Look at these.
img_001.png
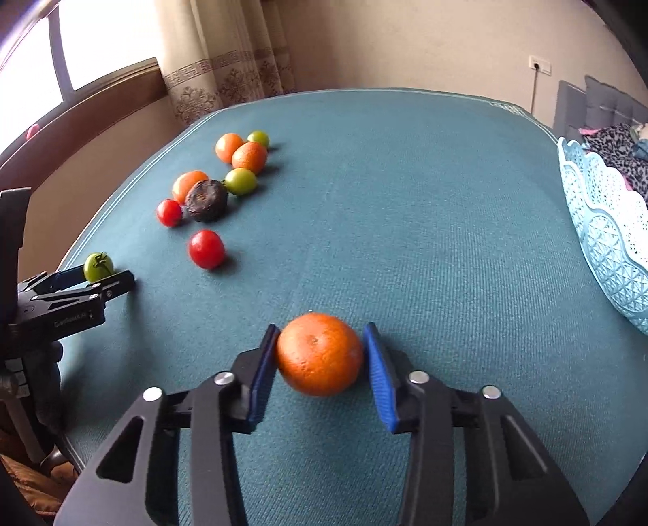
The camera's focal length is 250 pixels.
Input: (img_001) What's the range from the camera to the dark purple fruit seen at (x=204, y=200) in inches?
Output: 8.0 inches
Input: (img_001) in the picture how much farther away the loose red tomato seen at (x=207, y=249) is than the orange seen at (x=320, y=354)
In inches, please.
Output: 2.6 inches
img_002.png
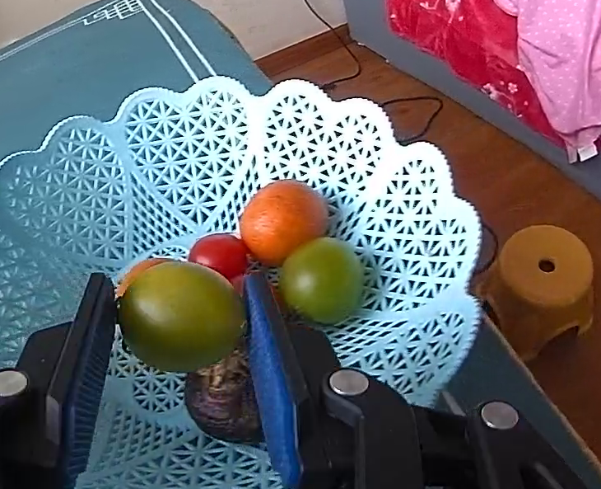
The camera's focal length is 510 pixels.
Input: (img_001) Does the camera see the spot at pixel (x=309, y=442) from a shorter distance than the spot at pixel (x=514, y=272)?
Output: yes
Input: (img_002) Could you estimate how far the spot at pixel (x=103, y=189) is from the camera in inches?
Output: 9.5 inches
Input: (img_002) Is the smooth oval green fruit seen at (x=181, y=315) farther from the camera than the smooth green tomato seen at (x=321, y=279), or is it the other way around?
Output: the smooth green tomato
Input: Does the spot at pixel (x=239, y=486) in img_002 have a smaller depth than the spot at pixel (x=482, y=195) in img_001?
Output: yes
